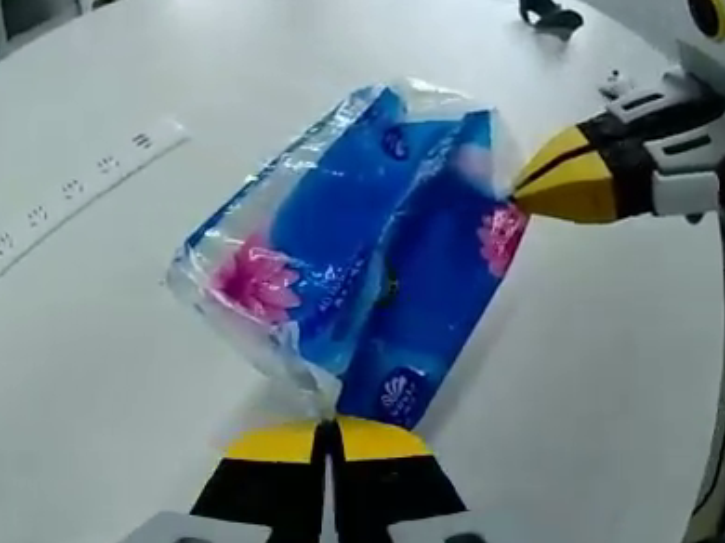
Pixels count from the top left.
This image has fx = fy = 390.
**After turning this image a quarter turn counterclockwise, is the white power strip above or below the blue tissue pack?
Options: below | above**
below

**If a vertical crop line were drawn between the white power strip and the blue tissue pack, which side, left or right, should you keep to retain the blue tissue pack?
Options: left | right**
right

